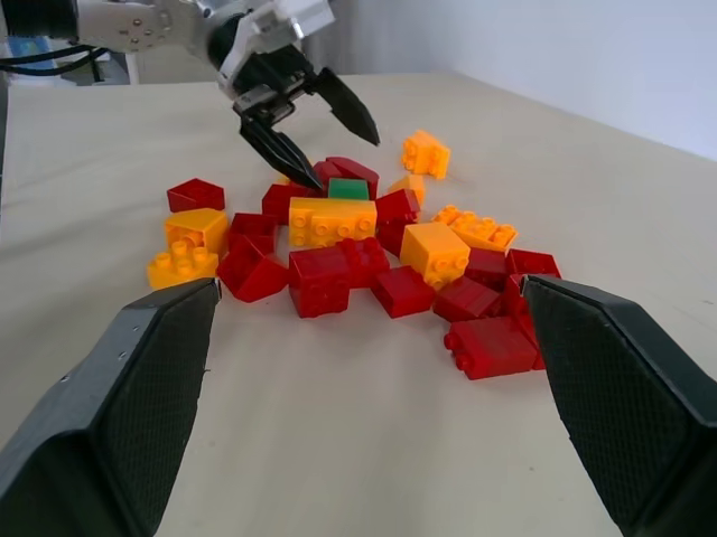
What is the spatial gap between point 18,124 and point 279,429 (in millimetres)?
505

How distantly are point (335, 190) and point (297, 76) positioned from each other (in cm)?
8.9

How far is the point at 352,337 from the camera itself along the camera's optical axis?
25.7 cm

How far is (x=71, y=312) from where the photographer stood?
0.25m

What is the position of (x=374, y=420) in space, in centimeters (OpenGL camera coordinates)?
(1.0, -7.4, -21.0)

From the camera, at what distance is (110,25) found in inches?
12.45

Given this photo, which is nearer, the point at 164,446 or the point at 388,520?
the point at 164,446

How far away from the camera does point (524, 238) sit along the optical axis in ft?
1.21

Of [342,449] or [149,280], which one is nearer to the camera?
[342,449]

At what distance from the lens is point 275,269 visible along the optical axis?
0.892 feet

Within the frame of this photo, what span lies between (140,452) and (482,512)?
158mm

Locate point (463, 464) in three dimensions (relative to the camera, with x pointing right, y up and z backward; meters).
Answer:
(0.049, -0.089, -0.194)

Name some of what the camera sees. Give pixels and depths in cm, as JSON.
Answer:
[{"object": "green block", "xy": [348, 189], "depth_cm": 34.9}]

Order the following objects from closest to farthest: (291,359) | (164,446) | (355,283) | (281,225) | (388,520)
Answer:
1. (164,446)
2. (388,520)
3. (291,359)
4. (355,283)
5. (281,225)

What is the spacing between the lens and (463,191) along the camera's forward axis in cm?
43.6

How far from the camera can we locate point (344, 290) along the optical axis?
0.864 feet

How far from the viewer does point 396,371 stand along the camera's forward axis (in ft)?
0.78

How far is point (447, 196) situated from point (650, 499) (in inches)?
14.84
